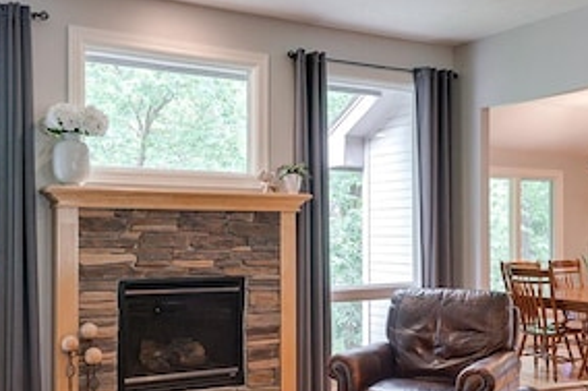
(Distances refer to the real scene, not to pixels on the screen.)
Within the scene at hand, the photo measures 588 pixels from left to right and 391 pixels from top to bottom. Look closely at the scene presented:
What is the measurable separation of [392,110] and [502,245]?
314 centimetres

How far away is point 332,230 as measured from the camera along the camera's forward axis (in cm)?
558

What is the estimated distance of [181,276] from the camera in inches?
185

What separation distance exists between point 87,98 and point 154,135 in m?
0.49

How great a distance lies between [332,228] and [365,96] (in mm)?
1182

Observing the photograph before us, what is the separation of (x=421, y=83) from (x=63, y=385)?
139 inches

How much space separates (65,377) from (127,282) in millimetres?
686

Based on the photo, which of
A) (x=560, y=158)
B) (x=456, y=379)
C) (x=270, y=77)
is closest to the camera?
(x=456, y=379)

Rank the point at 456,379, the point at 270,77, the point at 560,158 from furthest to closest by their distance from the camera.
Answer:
the point at 560,158 → the point at 270,77 → the point at 456,379

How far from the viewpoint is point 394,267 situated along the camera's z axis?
19.4 feet

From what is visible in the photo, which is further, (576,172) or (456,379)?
(576,172)

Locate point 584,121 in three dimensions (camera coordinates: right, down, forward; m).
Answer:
(3.35, -0.85, 8.12)

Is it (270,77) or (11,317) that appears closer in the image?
(11,317)

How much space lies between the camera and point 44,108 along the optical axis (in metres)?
4.37

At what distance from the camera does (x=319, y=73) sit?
17.2 ft

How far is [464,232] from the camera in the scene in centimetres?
587

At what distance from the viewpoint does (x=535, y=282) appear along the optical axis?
6.31 metres

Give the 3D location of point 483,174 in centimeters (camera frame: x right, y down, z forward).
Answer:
(156, -17, 579)

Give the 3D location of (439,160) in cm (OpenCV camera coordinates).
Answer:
(119, -28, 575)

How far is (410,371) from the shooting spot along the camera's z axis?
413 cm

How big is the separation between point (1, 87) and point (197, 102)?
1333mm

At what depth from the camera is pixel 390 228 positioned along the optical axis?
235 inches
